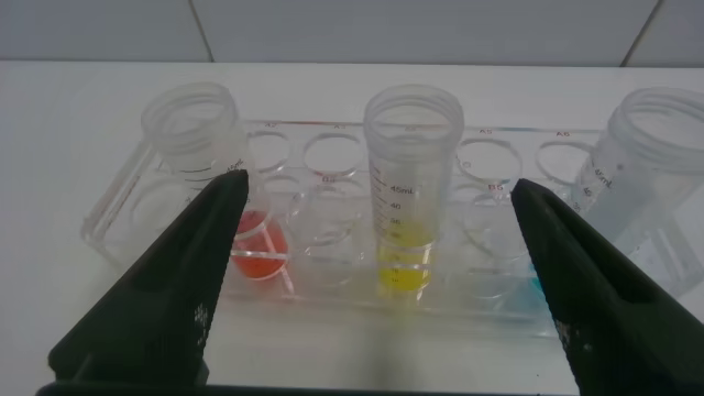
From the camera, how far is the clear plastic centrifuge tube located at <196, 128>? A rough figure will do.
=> Looks like 12 cm.
